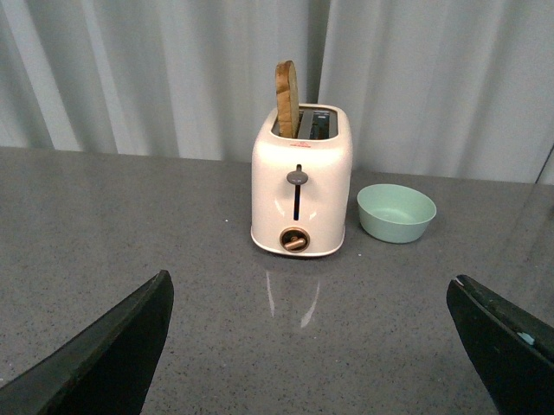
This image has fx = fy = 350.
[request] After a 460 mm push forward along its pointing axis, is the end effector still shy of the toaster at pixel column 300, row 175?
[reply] nope
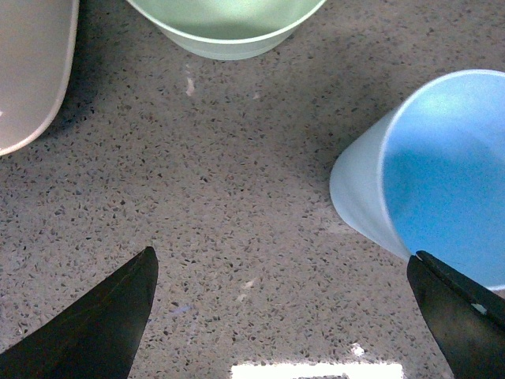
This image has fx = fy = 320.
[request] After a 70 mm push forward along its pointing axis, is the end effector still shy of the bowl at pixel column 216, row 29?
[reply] yep
